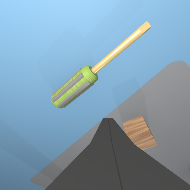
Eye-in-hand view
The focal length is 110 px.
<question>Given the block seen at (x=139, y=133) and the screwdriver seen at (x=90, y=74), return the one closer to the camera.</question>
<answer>The screwdriver.</answer>
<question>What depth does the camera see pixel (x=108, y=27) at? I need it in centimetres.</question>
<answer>12.5 cm.</answer>
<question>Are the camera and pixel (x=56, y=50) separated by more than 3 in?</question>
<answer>Yes.</answer>
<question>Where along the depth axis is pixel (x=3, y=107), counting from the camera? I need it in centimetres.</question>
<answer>18.7 cm.</answer>
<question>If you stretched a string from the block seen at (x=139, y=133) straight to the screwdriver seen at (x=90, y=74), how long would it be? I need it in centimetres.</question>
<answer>11.0 cm.</answer>
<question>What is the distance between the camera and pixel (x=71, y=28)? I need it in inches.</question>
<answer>5.0 in.</answer>
